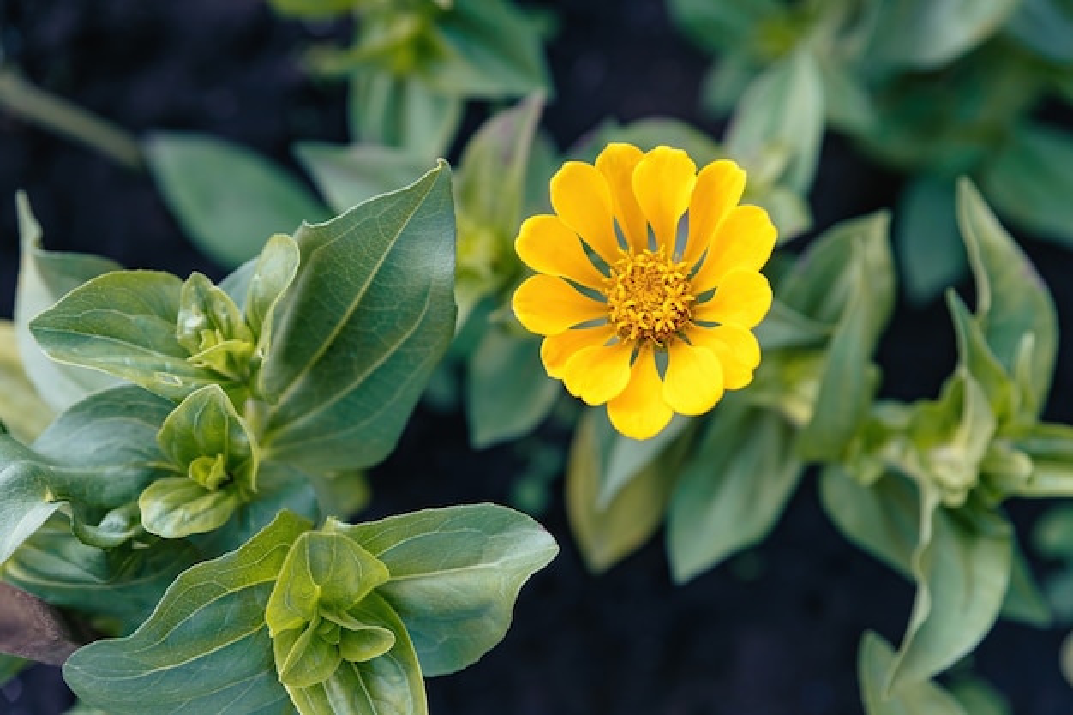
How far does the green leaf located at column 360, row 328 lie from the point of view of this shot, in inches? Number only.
13.1

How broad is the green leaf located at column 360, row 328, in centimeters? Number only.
3.0

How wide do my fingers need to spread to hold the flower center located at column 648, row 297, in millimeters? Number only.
15

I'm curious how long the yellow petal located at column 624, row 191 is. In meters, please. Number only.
0.019

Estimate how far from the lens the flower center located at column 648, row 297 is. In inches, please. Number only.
13.1

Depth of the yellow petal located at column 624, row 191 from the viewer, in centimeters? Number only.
32.7

